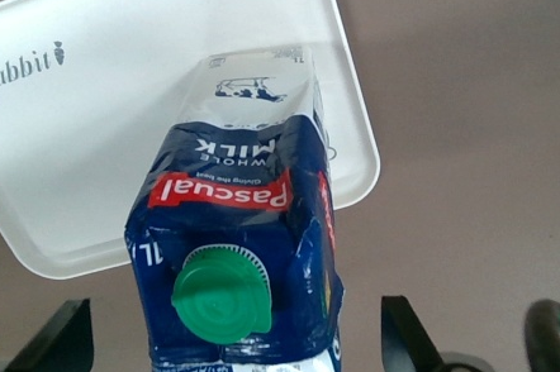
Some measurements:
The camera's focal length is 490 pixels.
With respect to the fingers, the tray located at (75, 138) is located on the left.
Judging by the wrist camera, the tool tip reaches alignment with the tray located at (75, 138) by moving up.
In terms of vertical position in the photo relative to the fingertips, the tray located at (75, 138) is further up.
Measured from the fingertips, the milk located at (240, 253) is 1.8 cm away.
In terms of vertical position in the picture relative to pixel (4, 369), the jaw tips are further up.
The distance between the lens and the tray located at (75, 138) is 36.9 cm.
